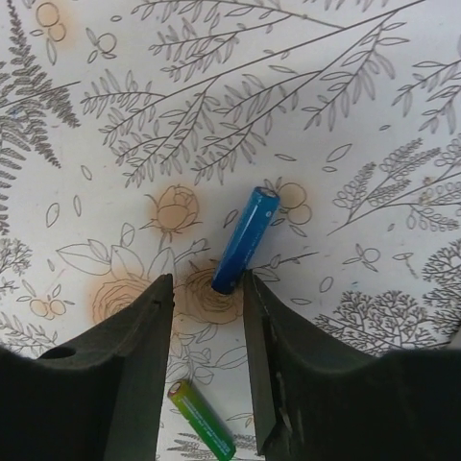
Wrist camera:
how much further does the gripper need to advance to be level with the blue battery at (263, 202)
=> 13 mm or so.
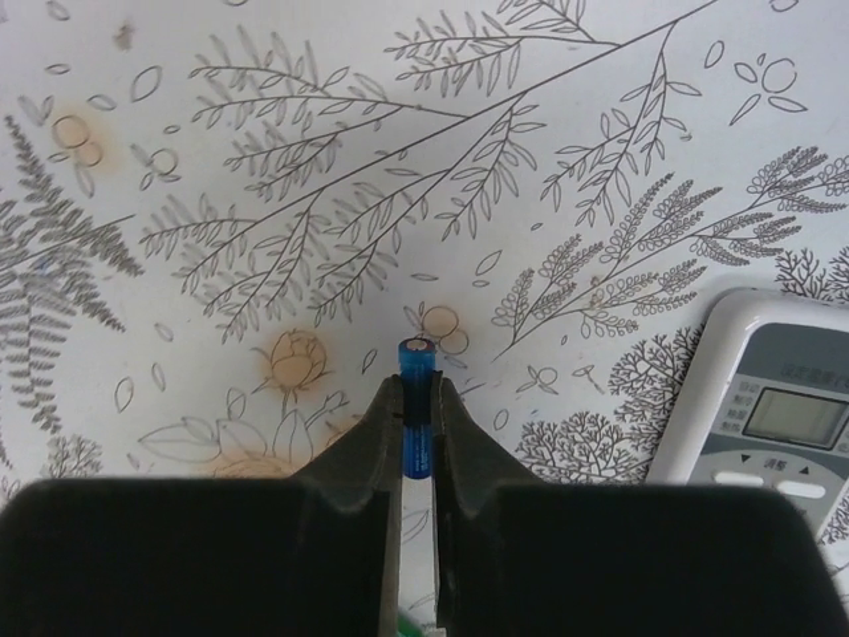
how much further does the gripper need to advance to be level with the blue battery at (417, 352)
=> 6 mm or so.
